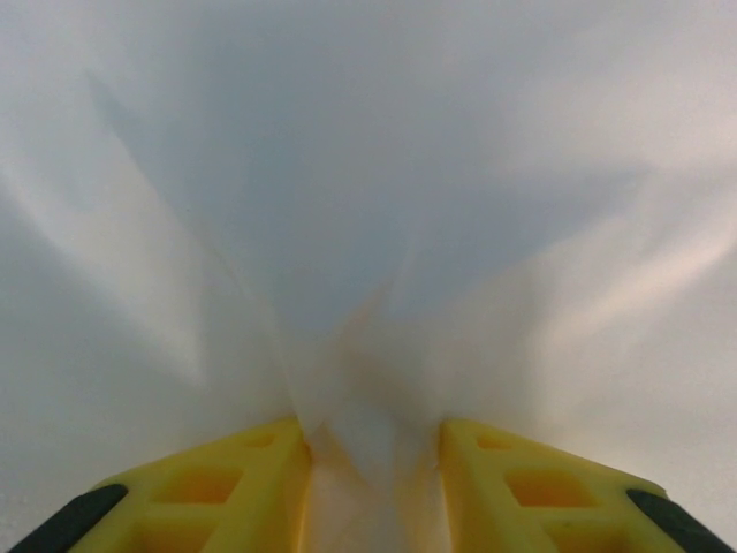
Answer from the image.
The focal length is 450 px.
depth at pixel (91,263): 7.7 cm.
viewer distance to pixel (81,439): 8.0 cm.
camera range to pixel (413,138): 7.6 cm.
camera depth of pixel (699,351): 7.8 cm.
pixel (612,407) observed depth: 7.9 cm.
true distance pixel (713,312) to pixel (81,439): 11.4 cm.
pixel (135,494) depth estimate: 6.1 cm.
pixel (713,312) distance from viewpoint: 7.7 cm.
